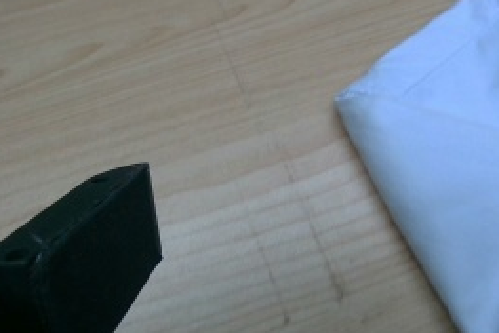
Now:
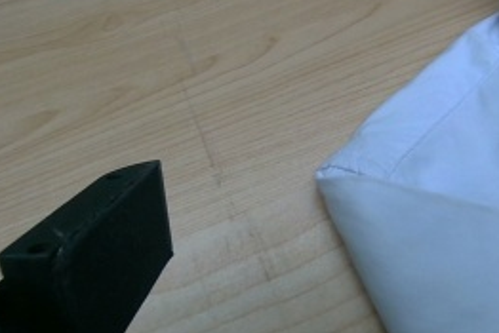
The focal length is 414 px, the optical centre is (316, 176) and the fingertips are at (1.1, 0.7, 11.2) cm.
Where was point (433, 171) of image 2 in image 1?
[438, 99]
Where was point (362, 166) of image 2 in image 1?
[376, 92]
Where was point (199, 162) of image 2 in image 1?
[230, 89]
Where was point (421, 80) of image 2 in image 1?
[428, 30]
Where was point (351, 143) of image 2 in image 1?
[366, 75]
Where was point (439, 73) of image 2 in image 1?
[443, 25]
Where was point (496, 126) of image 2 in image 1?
[492, 67]
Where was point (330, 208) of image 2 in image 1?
[347, 124]
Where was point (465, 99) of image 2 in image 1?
[466, 46]
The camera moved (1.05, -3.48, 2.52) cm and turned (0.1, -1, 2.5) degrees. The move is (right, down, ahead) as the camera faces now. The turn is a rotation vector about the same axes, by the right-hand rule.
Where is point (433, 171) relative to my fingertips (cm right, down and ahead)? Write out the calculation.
Same point in image 1: (438, 99)
Lens distortion: small
Corrected for the turn = (438, 99) rotated by (-0.1, 1, -2.5) degrees = (442, 94)
Parallax in y = 94 - 171 = -77 px
Pixels from centre = 94 - 176 = -82 px
Depth = (focal length * move down - pixels from centre * move ahead) / parallax = (414 * (-3.48) - (-82) * 2.52) / (-77) = (-1440.72 - (-206.64)) / (-77) = -1234.08 / (-77) = 16.0 cm
Right of the camera = (x - centre x) * depth / focal length = (433 - 316) * 16.0 / 414 = 4.5 cm
Down from the camera = (y - centre y) * depth / focal length = (171 - 176) * 16.0 / 414 = -0.2 cm
From the fingertips = (right, down, depth) - fingertips = (4.5, -0.2, 16.0) - (1.1, 0.7, 11.2) = (3.4, -0.9, 4.8) cm
Would closing now pinch that exact spot? no
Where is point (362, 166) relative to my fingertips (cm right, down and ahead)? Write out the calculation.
Same point in image 1: (376, 92)
Lens distortion: small
Corrected for the turn = (376, 92) rotated by (-0.1, 1, -2.5) degrees = (380, 90)
Parallax in y = 90 - 166 = -76 px
Pixels from centre = 90 - 176 = -86 px
Depth = (focal length * move down - pixels from centre * move ahead) / parallax = (414 * (-3.48) - (-86) * 2.52) / (-76) = (-1440.72 - (-216.72)) / (-76) = -1224 / (-76) = 16.1 cm
Right of the camera = (x - centre x) * depth / focal length = (362 - 316) * 16.1 / 414 = 1.8 cm
Down from the camera = (y - centre y) * depth / focal length = (166 - 176) * 16.1 / 414 = -0.4 cm
From the fingertips = (right, down, depth) - fingertips = (1.8, -0.4, 16.1) - (1.1, 0.7, 11.2) = (0.7, -1.1, 4.9) cm
Would closing now pinch that exact spot? no
